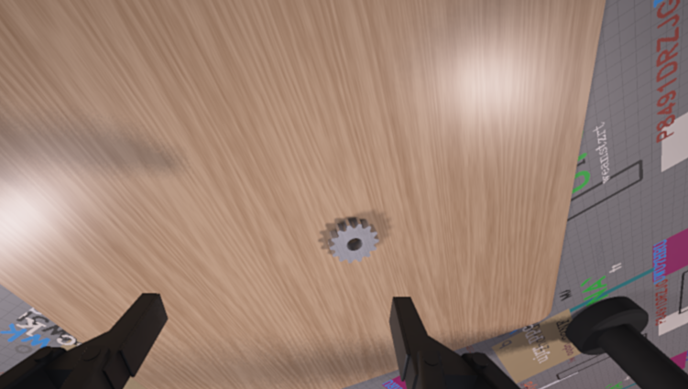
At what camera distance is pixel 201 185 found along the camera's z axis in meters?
0.201

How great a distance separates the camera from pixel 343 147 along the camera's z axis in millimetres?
210

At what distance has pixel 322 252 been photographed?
0.835 ft

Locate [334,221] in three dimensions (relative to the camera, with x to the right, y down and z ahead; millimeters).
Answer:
(-8, 21, 240)

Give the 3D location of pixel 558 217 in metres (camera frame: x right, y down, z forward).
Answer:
(0.196, 0.021, 0.292)

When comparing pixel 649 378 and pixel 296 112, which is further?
pixel 649 378

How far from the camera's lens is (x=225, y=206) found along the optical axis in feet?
0.700

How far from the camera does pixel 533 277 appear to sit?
1.096 ft

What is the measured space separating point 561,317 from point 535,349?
66mm

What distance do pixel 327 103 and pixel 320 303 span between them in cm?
18.7

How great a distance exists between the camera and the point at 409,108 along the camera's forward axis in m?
0.205

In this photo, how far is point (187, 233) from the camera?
0.716ft

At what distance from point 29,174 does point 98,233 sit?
0.173 ft

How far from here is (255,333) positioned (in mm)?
291

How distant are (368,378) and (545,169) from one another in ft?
1.003

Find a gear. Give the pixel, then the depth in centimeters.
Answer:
(356, 246), 25.1 centimeters

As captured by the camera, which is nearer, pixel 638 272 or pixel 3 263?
pixel 3 263

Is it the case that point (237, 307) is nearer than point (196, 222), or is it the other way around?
point (196, 222)
